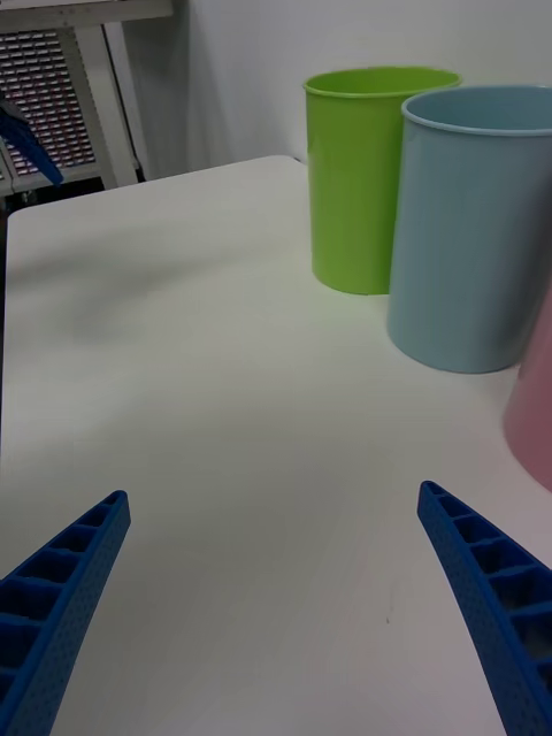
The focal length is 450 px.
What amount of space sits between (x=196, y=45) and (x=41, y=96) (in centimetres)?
192.0

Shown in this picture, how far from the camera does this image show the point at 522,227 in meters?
0.341

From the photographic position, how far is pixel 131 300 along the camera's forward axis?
59.5cm

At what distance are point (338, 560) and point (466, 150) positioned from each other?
0.305 meters

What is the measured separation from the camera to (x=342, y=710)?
25.2cm

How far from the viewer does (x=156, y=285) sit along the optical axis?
2.032 feet

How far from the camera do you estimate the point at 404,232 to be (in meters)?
0.412

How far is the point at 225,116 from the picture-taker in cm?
134.8

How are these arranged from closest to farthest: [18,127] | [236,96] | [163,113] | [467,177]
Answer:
1. [467,177]
2. [18,127]
3. [236,96]
4. [163,113]

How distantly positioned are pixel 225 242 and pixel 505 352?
44.4 cm

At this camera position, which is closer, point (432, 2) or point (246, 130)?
point (432, 2)

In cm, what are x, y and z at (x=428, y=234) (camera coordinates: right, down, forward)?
(13.3, -11.7, 38.2)

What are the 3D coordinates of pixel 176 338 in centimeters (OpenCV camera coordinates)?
(-11.0, -3.8, 52.6)

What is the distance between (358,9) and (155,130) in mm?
1946

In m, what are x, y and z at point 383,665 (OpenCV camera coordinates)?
(0.067, 0.175, 0.267)

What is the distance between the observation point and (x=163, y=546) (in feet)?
1.095

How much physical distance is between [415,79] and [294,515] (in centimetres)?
50.3

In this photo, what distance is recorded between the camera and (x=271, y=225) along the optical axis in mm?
738

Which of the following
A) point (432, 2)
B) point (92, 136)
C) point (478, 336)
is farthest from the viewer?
point (92, 136)

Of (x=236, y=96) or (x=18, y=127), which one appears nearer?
(x=18, y=127)

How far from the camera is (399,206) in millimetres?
413

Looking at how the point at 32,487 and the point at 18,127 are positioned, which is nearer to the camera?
the point at 32,487

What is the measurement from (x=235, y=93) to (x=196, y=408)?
1.124m
